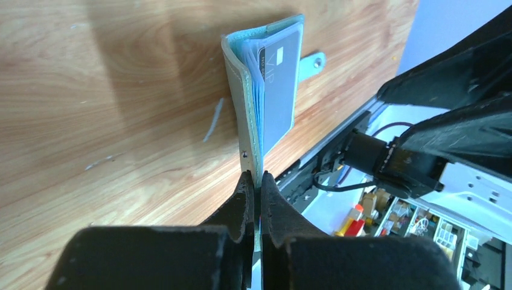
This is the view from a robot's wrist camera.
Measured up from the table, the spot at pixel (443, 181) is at 16cm.
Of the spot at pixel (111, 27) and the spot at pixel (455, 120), the spot at pixel (111, 27) is lower.
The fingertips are 6cm off the table.
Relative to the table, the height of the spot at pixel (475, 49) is 13cm.
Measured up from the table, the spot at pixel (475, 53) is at 13cm.
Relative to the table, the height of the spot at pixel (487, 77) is 14cm.
